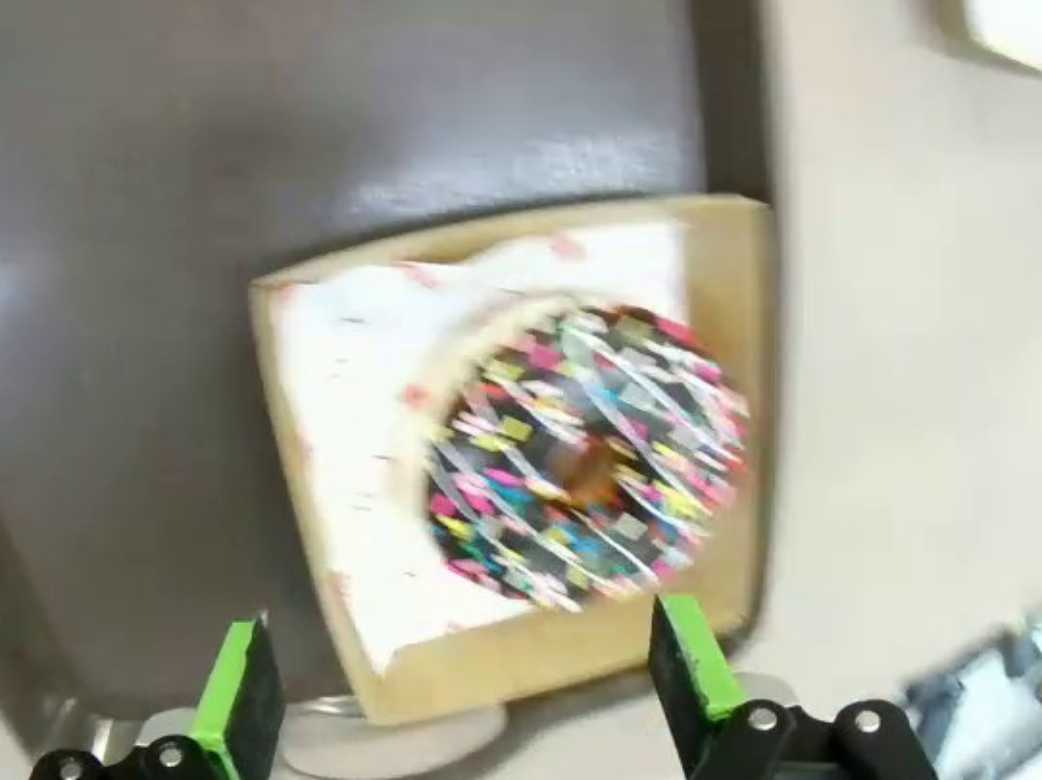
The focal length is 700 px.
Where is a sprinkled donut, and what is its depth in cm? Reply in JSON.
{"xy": [585, 446], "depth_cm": 18.3}
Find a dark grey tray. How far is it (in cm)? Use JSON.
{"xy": [106, 129], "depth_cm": 17.0}
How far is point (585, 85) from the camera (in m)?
0.188
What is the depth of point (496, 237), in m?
0.177
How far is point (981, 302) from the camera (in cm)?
24.2
